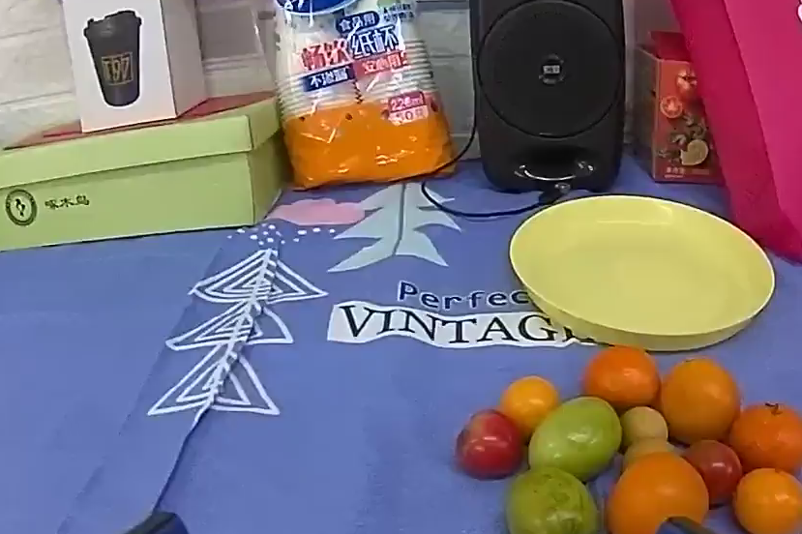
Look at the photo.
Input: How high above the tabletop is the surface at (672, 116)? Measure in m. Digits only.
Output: 0.067
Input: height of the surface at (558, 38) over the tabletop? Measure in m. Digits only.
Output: 0.136
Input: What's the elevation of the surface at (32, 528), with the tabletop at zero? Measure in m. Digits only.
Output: 0.000
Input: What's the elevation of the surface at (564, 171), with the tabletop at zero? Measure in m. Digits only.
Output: 0.020
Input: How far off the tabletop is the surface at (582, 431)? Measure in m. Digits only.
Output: 0.023
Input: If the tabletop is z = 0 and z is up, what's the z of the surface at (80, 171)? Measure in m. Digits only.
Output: 0.065
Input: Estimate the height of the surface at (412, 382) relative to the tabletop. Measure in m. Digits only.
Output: 0.000
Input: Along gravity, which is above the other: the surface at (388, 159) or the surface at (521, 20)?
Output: surface at (521, 20)
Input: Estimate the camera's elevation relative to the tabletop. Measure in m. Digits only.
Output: 0.242
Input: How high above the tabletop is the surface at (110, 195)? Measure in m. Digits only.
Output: 0.040
